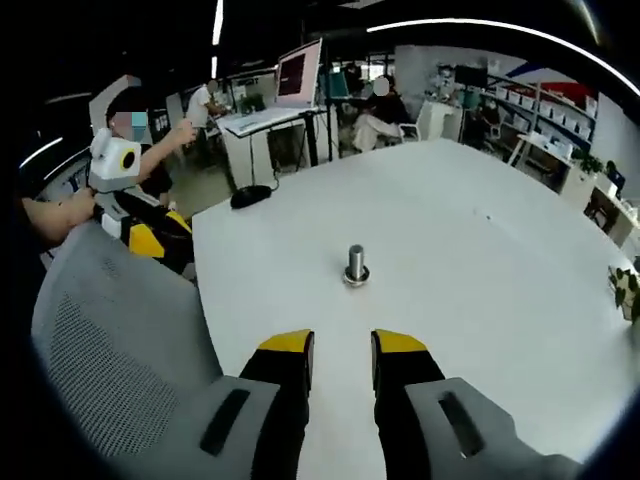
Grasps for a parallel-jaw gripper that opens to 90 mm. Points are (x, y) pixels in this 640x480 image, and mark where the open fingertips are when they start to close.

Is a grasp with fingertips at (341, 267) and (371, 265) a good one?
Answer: Yes

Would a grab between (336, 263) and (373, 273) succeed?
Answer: Yes

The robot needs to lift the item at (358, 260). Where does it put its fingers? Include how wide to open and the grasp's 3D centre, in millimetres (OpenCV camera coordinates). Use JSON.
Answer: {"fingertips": [[334, 273], [376, 257]], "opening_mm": 64, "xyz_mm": [29, 38, 290]}

